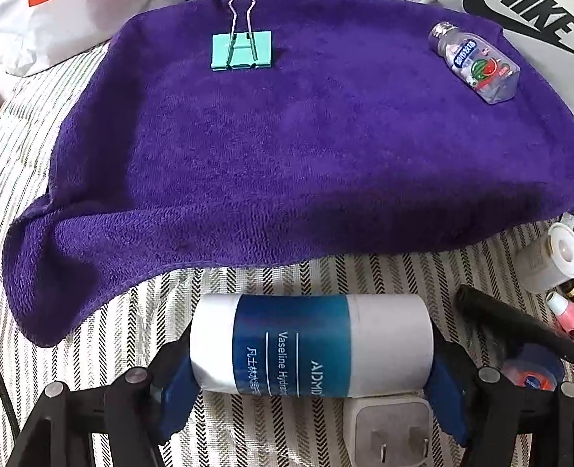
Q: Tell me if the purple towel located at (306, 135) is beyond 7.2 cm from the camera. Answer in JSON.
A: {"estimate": true}
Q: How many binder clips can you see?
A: Just one
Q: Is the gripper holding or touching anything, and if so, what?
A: The gripper has a white and blue Vaseline container between its jaws.
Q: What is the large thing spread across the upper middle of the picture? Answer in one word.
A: Towel
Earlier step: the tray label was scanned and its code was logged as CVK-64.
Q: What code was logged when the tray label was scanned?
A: The code logged from the tray label was CVK-64.
